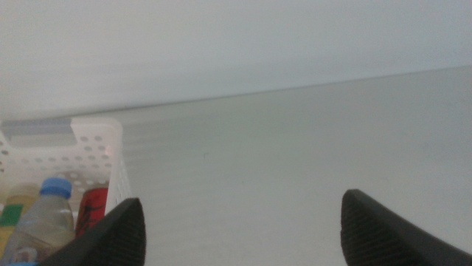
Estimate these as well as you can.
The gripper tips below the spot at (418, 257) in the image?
no
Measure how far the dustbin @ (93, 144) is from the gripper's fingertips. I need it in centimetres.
31.3
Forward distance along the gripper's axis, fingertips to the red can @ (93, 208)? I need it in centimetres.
23.9
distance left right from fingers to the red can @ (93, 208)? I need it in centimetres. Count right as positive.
-17.2
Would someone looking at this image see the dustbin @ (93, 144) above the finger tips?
yes
